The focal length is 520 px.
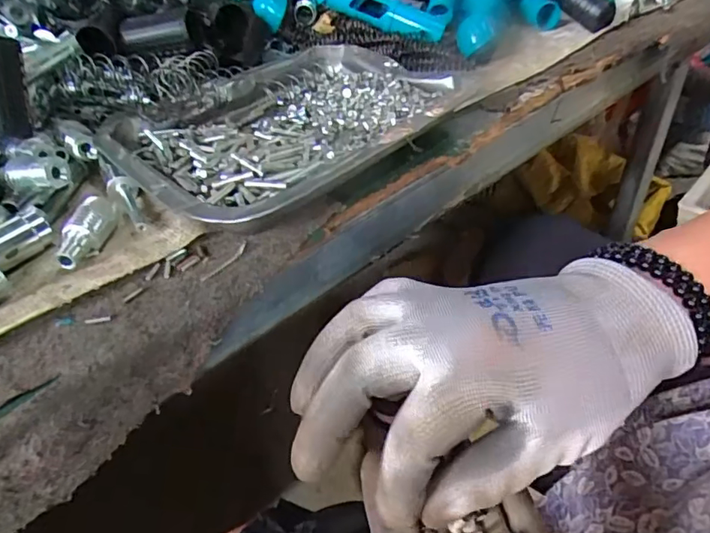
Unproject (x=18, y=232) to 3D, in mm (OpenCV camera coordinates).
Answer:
(-191, -19, 295)

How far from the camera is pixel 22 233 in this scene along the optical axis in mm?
298

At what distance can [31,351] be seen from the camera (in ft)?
0.831

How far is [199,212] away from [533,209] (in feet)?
2.369

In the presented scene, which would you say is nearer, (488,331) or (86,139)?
(488,331)

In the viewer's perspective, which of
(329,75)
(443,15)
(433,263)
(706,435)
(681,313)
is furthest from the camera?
(433,263)

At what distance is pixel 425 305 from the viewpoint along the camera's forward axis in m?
0.217

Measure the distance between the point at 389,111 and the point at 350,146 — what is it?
0.044 metres

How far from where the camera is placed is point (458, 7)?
55.6 centimetres

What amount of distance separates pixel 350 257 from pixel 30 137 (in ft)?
0.749

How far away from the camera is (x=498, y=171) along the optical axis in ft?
1.515

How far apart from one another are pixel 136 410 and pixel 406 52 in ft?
1.316

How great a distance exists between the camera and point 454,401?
0.186 m

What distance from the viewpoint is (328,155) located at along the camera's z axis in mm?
362

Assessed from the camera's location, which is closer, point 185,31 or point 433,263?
point 185,31

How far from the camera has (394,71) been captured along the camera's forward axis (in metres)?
0.450

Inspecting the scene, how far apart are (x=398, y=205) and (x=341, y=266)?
0.213 ft

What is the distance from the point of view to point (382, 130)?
1.276 feet

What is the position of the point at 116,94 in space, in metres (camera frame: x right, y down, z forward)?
(-0.194, -0.140, 0.426)

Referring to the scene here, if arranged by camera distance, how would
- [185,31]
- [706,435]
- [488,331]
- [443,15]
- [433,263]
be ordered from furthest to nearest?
[433,263] > [443,15] > [185,31] > [706,435] > [488,331]

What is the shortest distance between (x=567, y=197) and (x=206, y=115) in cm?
76.8

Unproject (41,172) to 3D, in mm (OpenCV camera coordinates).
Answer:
(-194, -58, 323)

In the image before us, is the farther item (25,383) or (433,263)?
(433,263)
